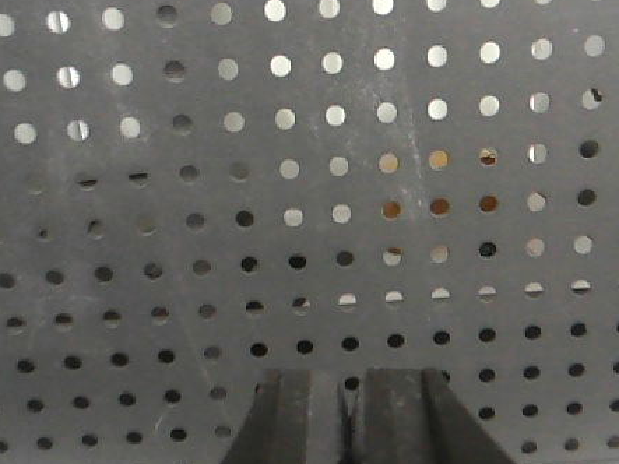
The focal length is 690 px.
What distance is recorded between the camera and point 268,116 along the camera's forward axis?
218 mm

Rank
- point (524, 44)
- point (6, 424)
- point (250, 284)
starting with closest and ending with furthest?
1. point (524, 44)
2. point (250, 284)
3. point (6, 424)

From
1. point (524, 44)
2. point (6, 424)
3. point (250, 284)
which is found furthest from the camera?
point (6, 424)

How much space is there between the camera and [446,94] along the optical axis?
0.702 feet

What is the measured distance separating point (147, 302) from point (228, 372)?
3.8 centimetres

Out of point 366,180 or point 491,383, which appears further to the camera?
point 491,383

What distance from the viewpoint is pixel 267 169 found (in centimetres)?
22.3

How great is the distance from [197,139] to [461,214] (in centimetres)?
8.9

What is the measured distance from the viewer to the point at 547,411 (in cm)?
25.0

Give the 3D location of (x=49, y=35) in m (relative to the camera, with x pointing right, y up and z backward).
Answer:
(-0.077, 0.058, -0.212)

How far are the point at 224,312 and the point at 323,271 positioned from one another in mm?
37

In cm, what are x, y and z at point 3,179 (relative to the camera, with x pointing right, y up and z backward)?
(-9.6, 1.6, -22.6)

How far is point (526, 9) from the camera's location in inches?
8.09

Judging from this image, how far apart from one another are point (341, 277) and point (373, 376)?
0.127 m

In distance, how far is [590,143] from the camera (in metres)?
0.219

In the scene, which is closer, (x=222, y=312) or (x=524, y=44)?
(x=524, y=44)

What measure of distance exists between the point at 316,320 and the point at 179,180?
0.066m

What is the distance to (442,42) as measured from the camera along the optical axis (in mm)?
209

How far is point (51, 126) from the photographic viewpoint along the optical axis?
220mm

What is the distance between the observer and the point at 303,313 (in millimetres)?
238

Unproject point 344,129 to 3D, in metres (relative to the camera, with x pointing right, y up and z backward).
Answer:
(0.011, 0.032, -0.218)

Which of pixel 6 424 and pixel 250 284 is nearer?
pixel 250 284

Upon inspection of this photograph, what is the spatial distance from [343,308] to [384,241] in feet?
0.093
